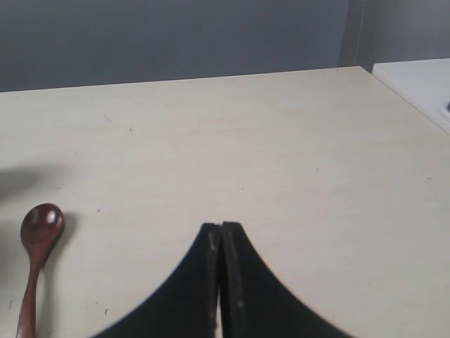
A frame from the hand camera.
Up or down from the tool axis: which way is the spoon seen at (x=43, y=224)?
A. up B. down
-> B.
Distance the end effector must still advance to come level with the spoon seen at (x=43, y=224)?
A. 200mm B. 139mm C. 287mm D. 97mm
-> A.
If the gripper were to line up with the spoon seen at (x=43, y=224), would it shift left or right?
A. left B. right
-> A.
